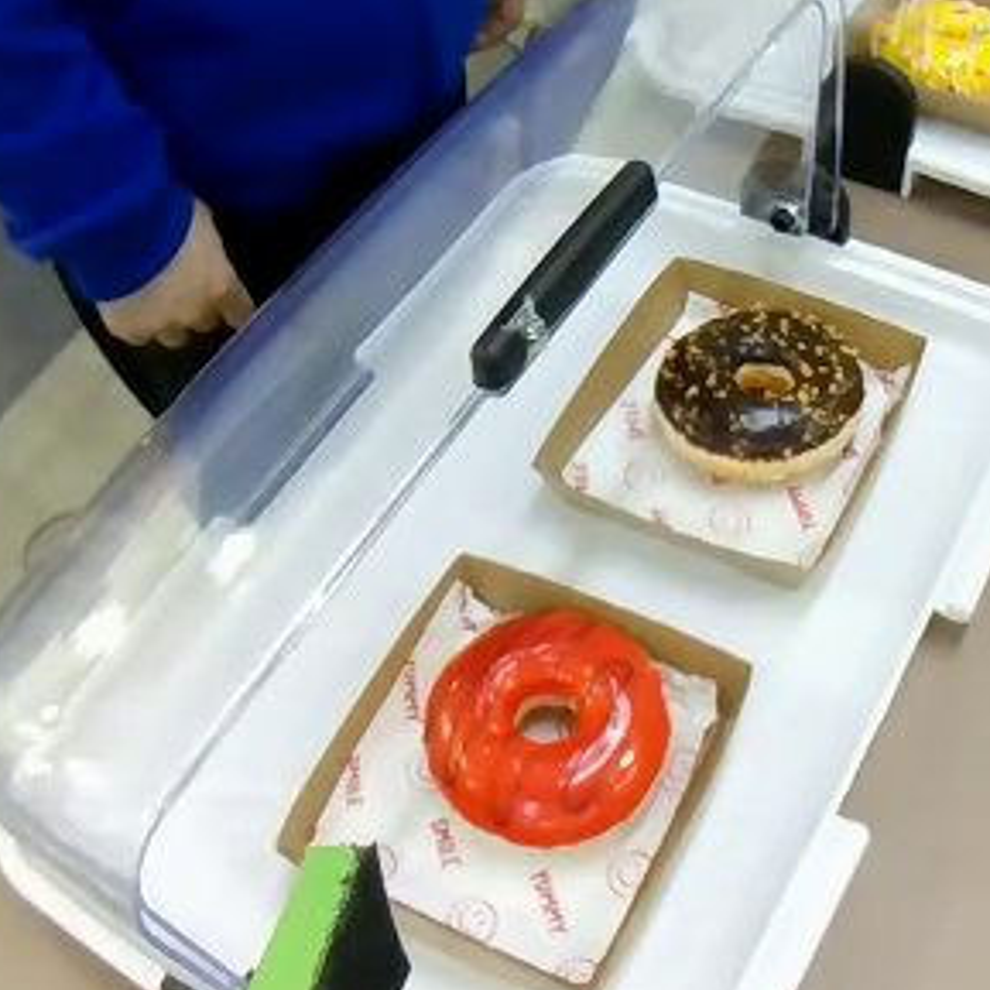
To pick up the red donut at (546,796), how wide is it across?
3 inches.
